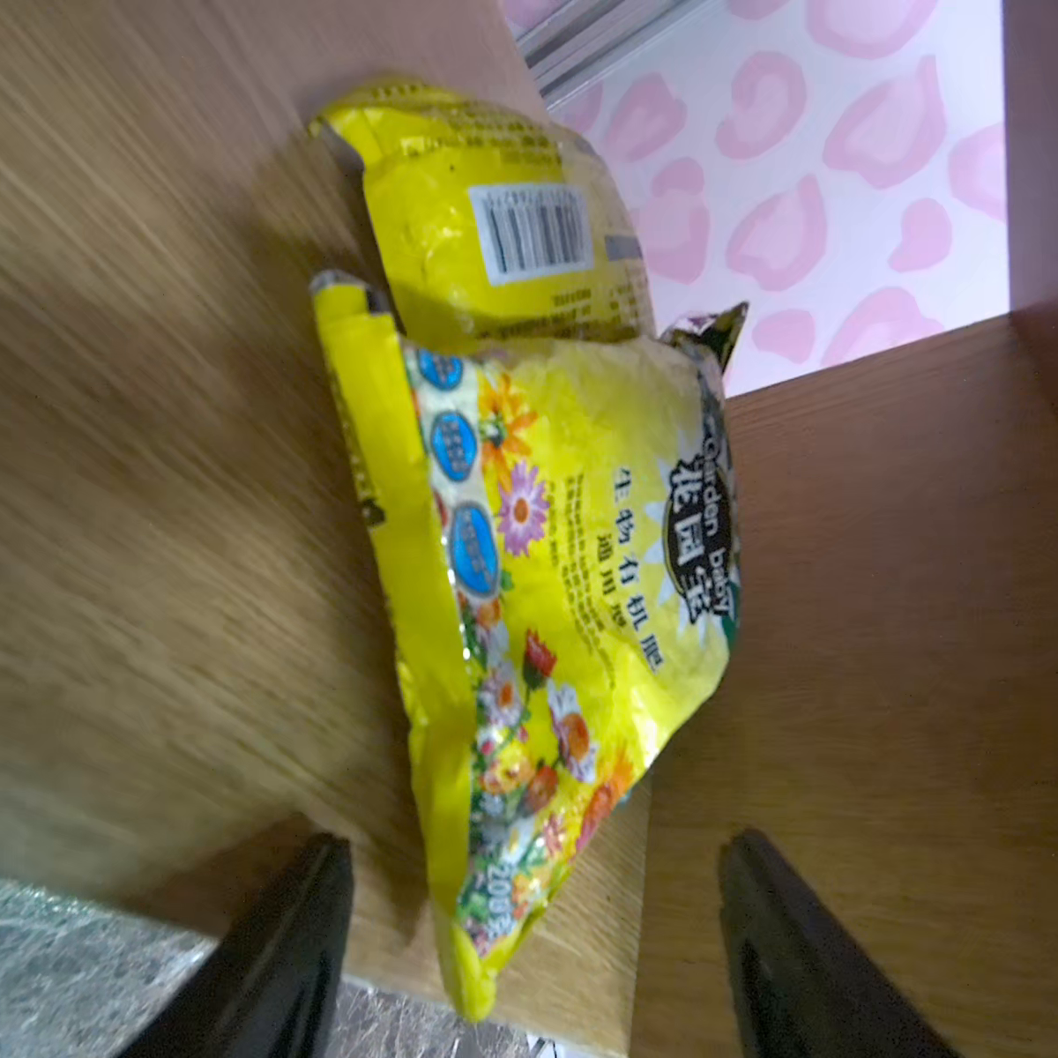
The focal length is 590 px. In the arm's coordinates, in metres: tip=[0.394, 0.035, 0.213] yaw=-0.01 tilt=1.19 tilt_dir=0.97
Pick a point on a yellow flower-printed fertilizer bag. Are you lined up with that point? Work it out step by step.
Yellow flower-printed fertilizer bag: pixel (567, 567)
Spot straight below the gripper: (503, 868)
Offset right in the picture ≈ 0.005 m
Offset up in the picture ≈ 0.049 m
Picture right, in the arm's axes = (cos(yaw), sin(yaw)) = (cos(-0.01), sin(-0.01)) = (1.000, -0.010)
Picture up, in the arm's axes = (-sin(yaw), cos(yaw)) = (0.010, 1.000)
Move = offset right × picture right + offset up × picture up = 0.005 × (1.000, -0.010) + 0.049 × (0.010, 1.000) = (0.005, 0.049) m
Goal = tip + move = (0.394, 0.035) + (0.005, 0.049) = (0.399, 0.084) m
Length of the move = √(0.005² + 0.049²) = 0.049 m
Lined up (within 0.02 m)? 0.049 ≥ 0.02, so no
